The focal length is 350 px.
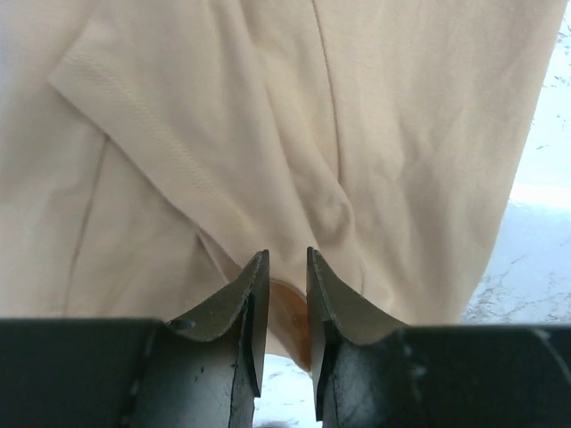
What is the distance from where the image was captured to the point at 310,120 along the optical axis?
17.6 cm

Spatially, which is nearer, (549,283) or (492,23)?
(492,23)

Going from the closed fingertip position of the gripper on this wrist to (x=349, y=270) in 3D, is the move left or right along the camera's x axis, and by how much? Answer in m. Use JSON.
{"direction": "right", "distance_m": 0.033}

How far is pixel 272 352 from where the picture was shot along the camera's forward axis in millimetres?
223

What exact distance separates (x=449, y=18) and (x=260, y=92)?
9.4 cm

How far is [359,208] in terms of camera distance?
190 mm

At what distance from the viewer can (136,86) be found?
162 mm

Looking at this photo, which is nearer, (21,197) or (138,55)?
(138,55)

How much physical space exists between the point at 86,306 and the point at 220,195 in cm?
9.6

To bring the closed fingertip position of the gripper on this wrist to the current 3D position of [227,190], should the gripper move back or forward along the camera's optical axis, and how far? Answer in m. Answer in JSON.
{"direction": "forward", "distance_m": 0.026}

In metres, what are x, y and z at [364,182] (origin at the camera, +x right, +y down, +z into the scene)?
(0.039, -0.017, 0.185)

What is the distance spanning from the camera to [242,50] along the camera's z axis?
0.527 ft

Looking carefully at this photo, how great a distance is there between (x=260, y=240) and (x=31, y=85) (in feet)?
0.431

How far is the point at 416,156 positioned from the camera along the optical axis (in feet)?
0.594

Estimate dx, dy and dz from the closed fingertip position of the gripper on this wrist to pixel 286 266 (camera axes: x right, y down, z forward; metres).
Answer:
(0.000, 0.007, 0.029)

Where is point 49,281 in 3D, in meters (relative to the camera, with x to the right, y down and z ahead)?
(-0.127, 0.035, 0.183)

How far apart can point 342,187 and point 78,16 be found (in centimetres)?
14.6

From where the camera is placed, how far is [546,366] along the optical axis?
31mm

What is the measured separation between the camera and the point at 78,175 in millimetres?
176

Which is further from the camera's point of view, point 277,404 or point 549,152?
point 277,404

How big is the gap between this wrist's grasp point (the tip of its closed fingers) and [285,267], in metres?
0.031

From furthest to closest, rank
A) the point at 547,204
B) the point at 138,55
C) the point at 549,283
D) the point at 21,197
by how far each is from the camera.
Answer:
the point at 549,283 → the point at 547,204 → the point at 21,197 → the point at 138,55

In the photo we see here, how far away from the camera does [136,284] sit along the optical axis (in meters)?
0.186

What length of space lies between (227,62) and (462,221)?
14.5cm

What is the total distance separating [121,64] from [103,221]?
7.9 cm

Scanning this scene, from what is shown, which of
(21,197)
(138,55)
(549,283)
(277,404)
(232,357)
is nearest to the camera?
(232,357)

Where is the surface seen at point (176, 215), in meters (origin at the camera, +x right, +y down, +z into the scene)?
(-0.060, 0.000, 0.183)
